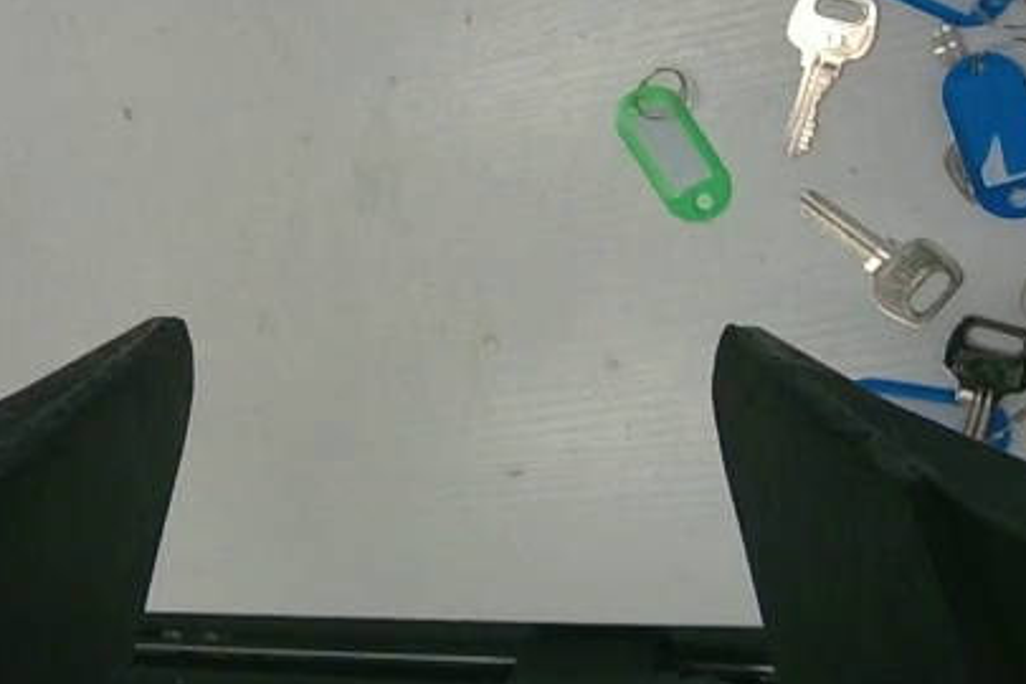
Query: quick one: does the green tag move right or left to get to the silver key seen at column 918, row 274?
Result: right
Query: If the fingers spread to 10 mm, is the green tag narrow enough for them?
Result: No.
